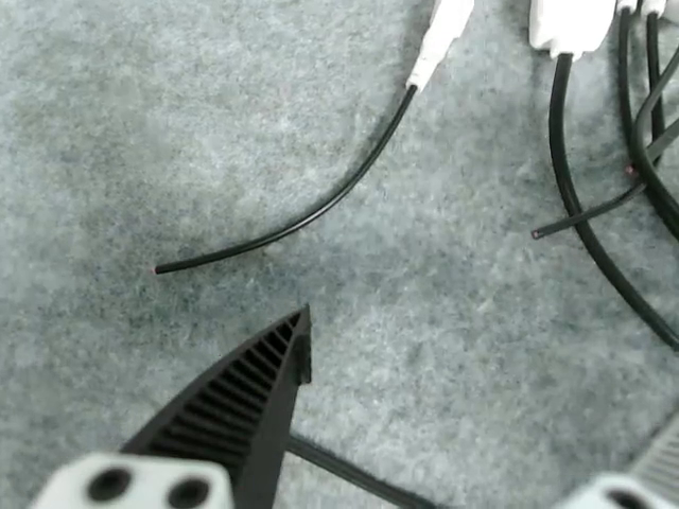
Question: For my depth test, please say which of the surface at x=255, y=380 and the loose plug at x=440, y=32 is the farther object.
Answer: the loose plug at x=440, y=32

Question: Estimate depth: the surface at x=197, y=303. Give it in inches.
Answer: 7.0 inches

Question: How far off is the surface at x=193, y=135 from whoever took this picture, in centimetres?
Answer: 19.5 centimetres

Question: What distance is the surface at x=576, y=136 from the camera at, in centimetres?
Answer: 19.2 centimetres

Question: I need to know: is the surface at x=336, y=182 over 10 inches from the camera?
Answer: no

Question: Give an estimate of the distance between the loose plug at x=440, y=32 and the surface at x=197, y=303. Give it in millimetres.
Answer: 140 millimetres

